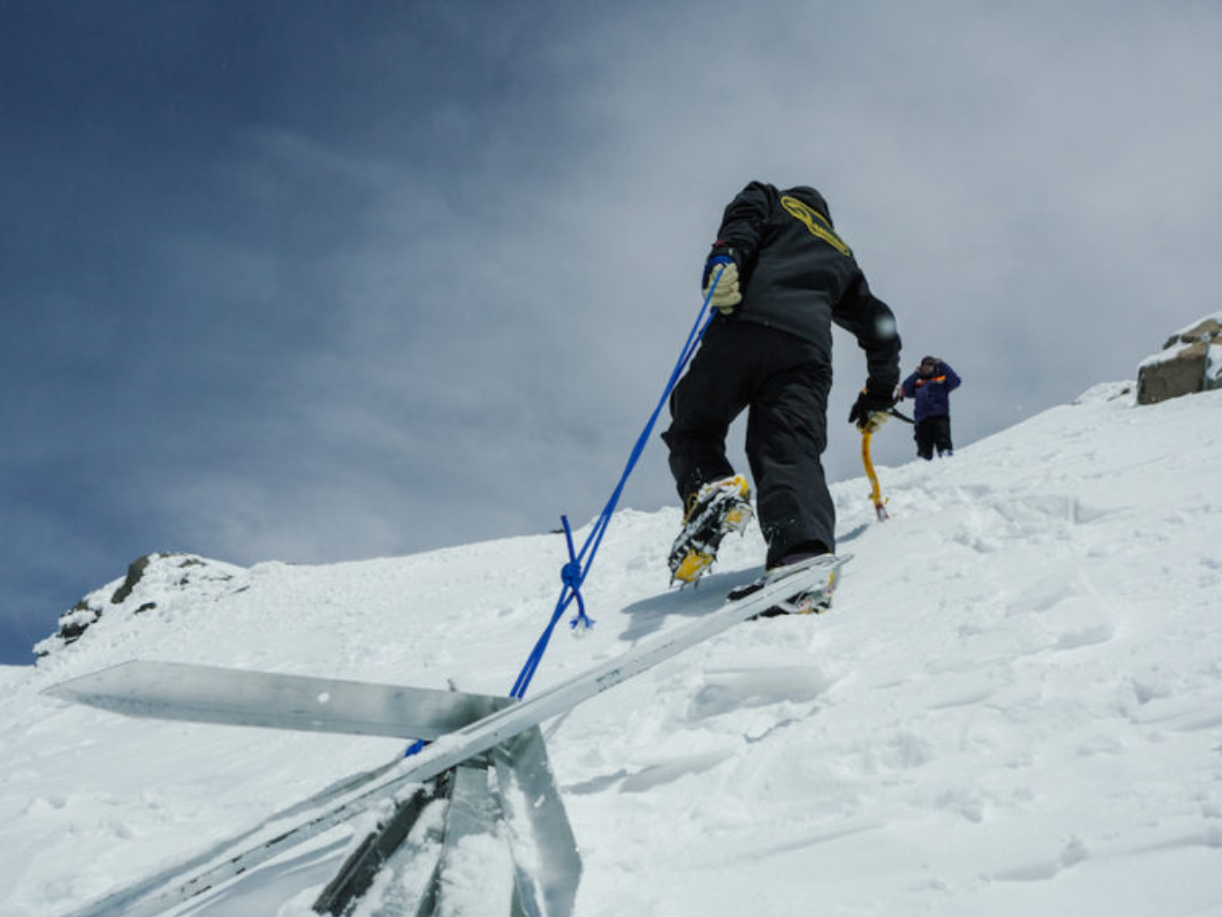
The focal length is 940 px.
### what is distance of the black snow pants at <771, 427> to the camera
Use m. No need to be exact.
3.2 metres

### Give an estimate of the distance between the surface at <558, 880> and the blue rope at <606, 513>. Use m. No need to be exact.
1.5 metres

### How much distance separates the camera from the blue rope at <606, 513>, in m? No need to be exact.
2.9 metres

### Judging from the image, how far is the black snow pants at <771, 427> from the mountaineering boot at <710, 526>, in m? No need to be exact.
0.4 metres

